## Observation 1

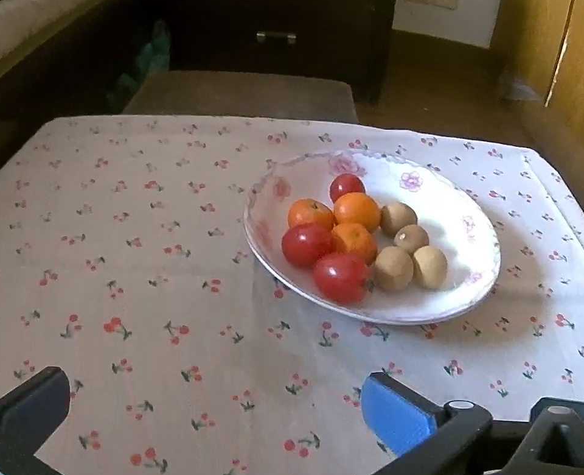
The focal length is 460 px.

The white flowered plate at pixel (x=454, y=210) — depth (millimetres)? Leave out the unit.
346
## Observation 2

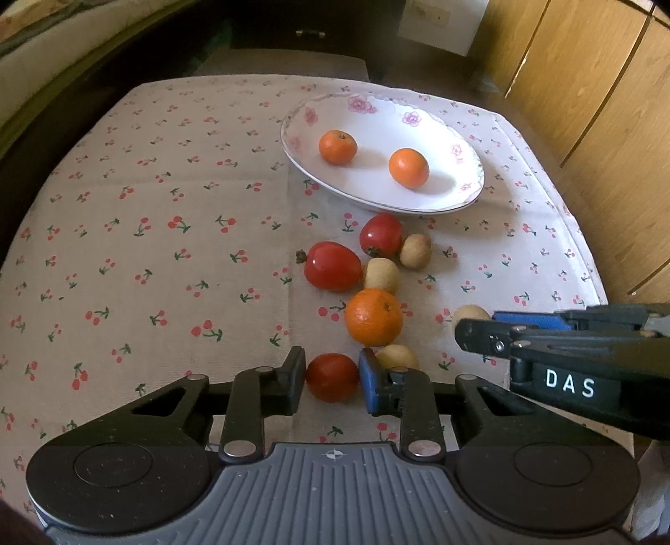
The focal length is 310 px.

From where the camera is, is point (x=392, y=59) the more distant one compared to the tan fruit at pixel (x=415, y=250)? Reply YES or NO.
YES
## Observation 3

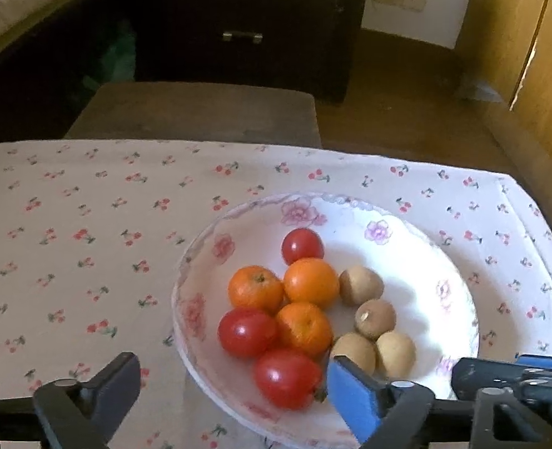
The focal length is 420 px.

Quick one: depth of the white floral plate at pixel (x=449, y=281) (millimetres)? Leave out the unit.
257
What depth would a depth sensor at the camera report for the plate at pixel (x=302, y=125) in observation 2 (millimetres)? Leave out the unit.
260
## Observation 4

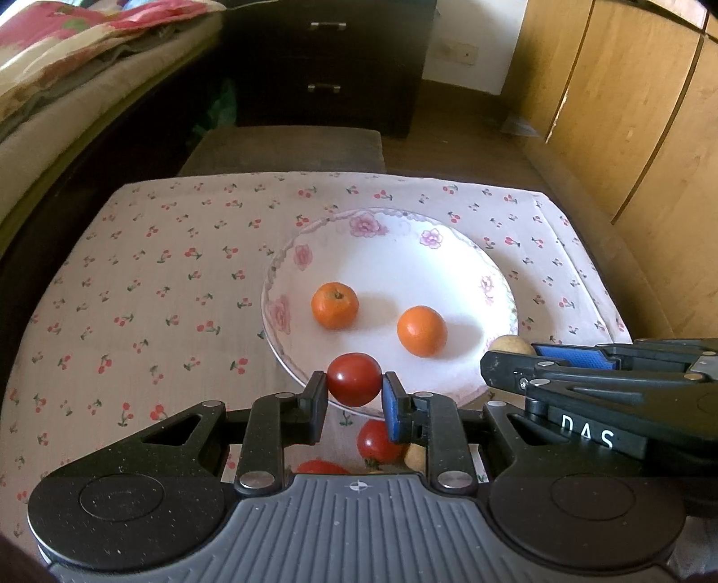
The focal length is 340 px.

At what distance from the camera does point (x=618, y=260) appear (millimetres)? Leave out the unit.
651
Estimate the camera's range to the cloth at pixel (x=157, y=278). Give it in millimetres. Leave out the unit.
258
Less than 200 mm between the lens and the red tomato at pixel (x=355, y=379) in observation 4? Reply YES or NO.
YES
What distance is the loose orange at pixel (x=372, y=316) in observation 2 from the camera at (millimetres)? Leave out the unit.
170
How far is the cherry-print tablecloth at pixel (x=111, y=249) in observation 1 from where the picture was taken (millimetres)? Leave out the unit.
307
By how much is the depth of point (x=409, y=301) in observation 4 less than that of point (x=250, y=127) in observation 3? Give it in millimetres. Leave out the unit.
176
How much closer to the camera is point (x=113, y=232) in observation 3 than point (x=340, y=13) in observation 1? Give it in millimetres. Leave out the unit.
684
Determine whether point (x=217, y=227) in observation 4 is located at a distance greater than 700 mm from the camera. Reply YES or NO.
NO
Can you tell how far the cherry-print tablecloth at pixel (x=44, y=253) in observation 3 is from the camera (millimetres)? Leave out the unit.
269
